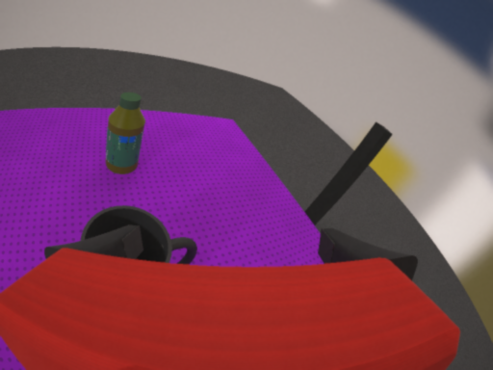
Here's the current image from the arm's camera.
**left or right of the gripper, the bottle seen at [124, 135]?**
left

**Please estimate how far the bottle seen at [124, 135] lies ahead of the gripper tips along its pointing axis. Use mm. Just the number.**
164

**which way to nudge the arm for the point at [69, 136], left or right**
left

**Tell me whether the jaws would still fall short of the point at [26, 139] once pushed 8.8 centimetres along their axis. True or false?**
True

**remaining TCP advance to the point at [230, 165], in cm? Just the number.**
34

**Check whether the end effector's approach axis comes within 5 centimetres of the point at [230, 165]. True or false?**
True

